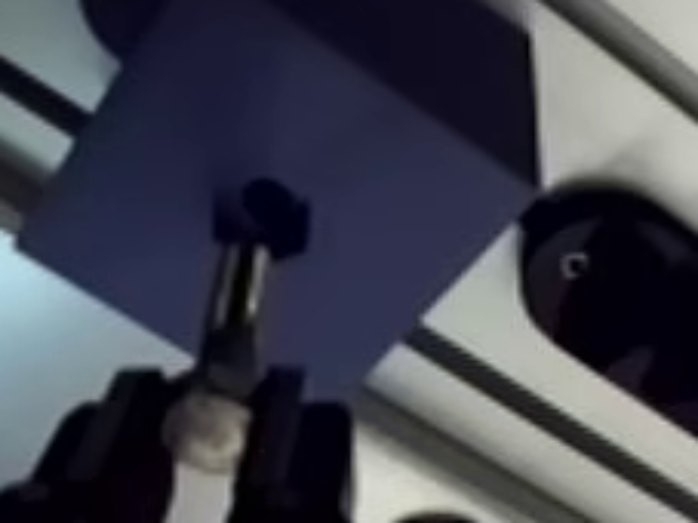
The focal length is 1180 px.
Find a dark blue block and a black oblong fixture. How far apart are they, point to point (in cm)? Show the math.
Dark blue block: pixel (324, 72), depth ≈ 20.1 cm
Black oblong fixture: pixel (641, 303), depth ≈ 28.2 cm
Offset across the image ≈ 8.0 cm
Depth offset = 28.2 - 20.1 = 8.1 cm
Total distance = sqrt(offset across the image^2 + depth offset^2) = sqrt(8.0^2 + 8.1^2) = 11.4 cm
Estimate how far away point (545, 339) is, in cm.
30.4
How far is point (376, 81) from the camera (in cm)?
20.2
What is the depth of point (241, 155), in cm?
21.1
